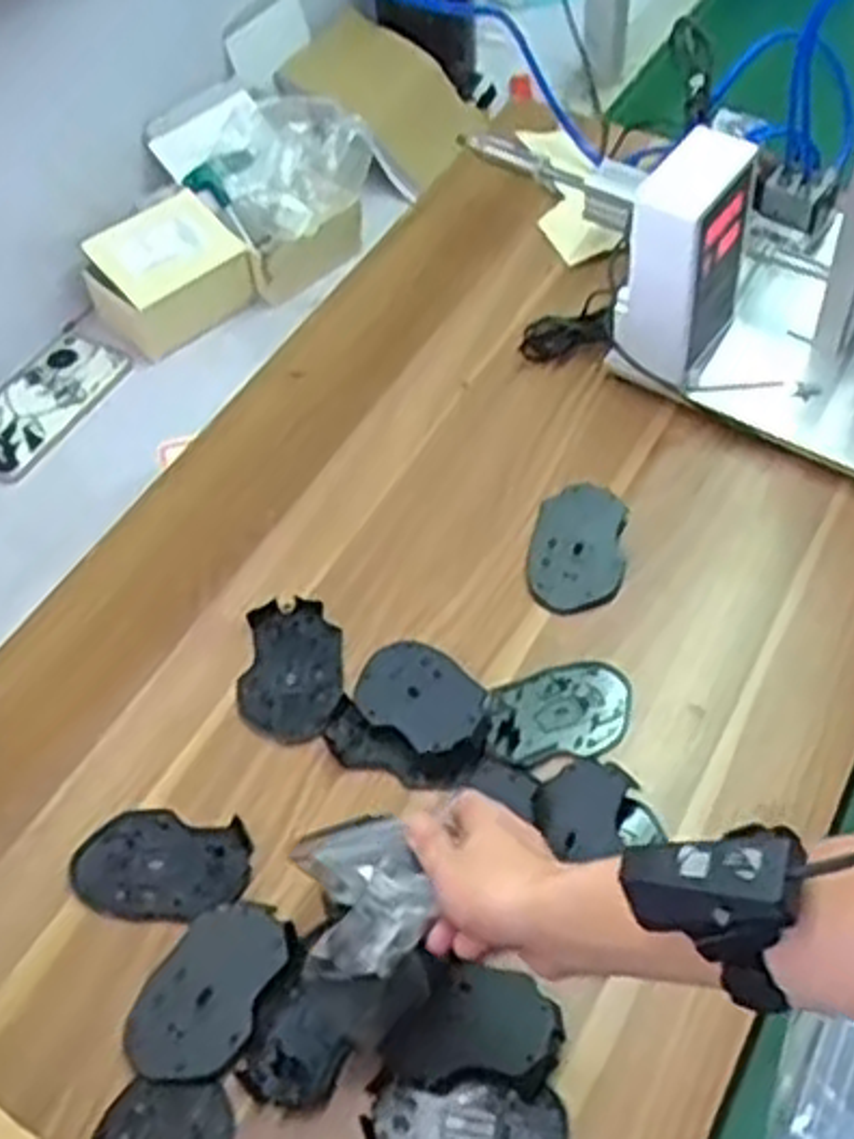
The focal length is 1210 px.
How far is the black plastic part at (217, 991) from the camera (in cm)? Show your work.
Edges: (249, 902), (158, 1081)
Real span: about 12.5 cm
Span in the image = sqrt((249 - 158)^2 + (1081 - 902)^2) = 201 px
Distance from the camera = focal length * real span / span in the image = 1210 * 12.5 / 201 = 75.2 cm
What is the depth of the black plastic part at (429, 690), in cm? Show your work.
Edges: (367, 661), (478, 729)
Real span: about 9.5 cm
Span in the image = sqrt((478 - 367)^2 + (729 - 661)^2) = 130 px
Distance from the camera = focal length * real span / span in the image = 1210 * 9.5 / 130 = 88.4 cm
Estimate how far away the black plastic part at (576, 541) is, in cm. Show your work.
Edges: (577, 483), (576, 613)
Real span: about 10.5 cm
Span in the image = sqrt((577 - 576)^2 + (613 - 483)^2) = 130 px
Distance from the camera = focal length * real span / span in the image = 1210 * 10.5 / 130 = 97.7 cm
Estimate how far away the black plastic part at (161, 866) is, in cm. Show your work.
Edges: (69, 863), (252, 868)
Real span: about 12.3 cm
Span in the image = sqrt((252 - 69)^2 + (868 - 863)^2) = 183 px
Distance from the camera = focal length * real span / span in the image = 1210 * 12.3 / 183 = 81.3 cm
